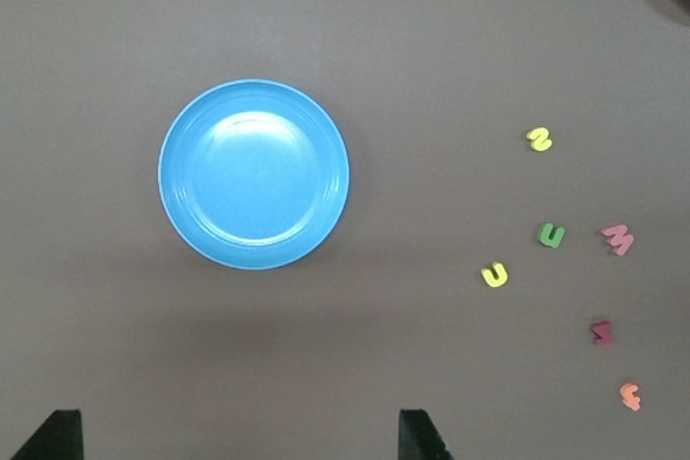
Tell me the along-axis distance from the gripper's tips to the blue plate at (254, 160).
Depth-wise, along the approach, the blue plate at (254, 160) lies in front of the fingers by 41.8 cm.

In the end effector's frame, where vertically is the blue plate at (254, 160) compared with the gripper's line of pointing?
Looking through the wrist camera, the vertical separation between the gripper's forward line and the blue plate at (254, 160) is 8.8 cm up.

